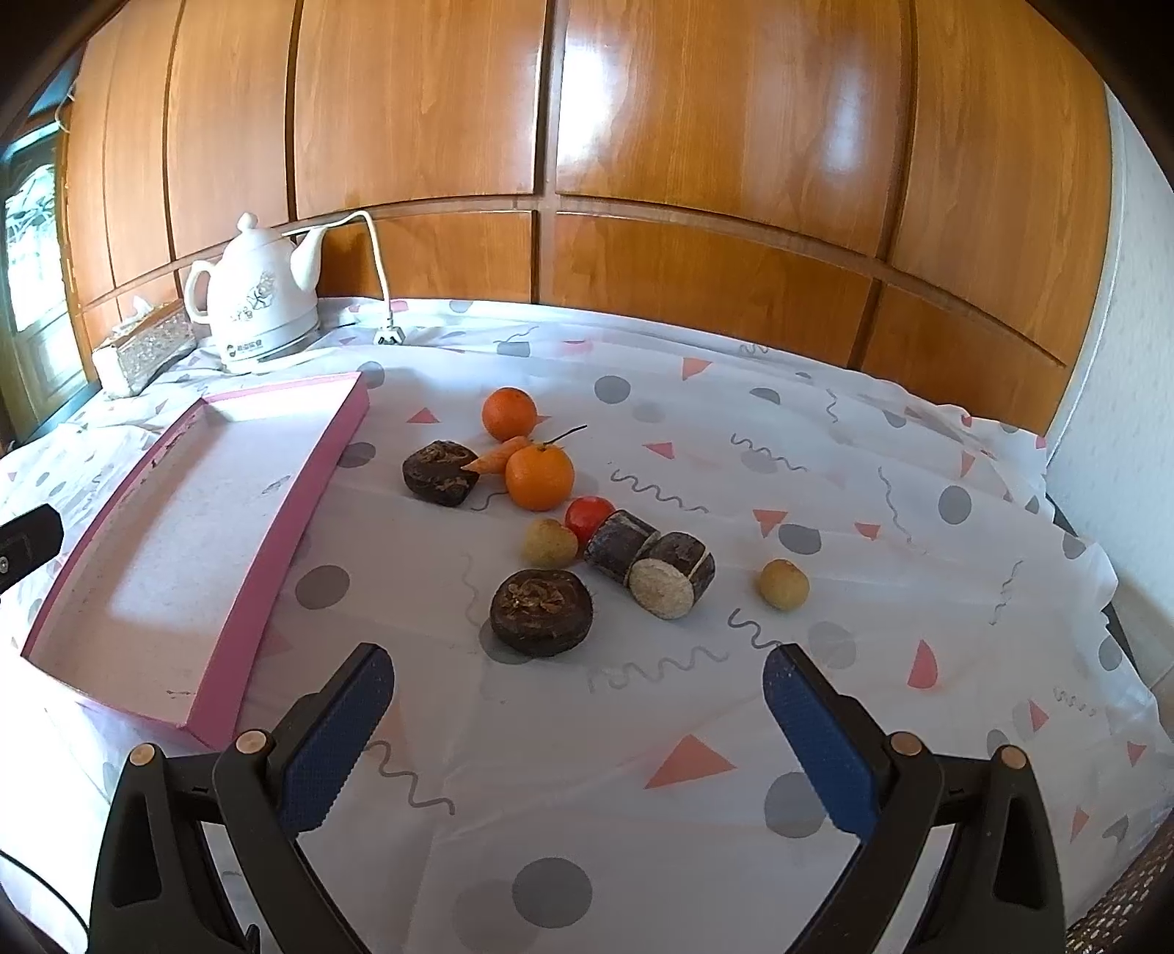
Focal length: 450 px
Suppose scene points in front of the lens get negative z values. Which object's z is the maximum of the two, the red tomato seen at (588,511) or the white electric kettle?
the red tomato
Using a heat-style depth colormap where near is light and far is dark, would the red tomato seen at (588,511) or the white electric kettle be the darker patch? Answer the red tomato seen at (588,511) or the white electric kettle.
the white electric kettle
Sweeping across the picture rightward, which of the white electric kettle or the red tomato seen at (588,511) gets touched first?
the white electric kettle
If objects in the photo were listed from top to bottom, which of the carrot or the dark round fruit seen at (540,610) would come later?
the dark round fruit
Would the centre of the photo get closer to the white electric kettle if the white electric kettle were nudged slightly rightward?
yes
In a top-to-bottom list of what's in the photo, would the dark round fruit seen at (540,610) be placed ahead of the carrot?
no
